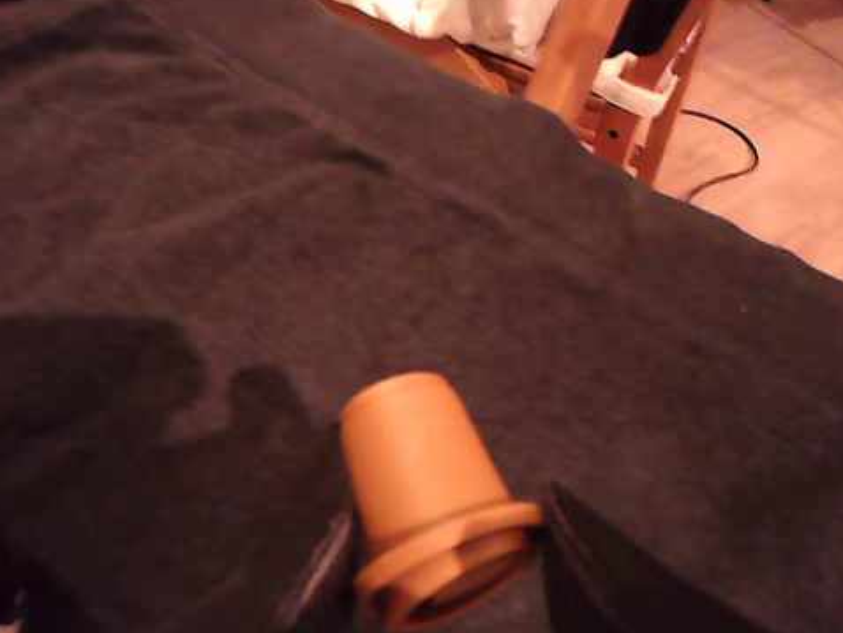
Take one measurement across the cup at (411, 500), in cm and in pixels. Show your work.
Real size ≈ 3.8 cm
Edge pixels: (345, 407), (483, 601)
Size in the image = √((483 - 345)² + (601 - 407)²) = 238 px
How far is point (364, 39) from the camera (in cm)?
37.1
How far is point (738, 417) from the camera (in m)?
0.28
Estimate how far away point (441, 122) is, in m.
0.34
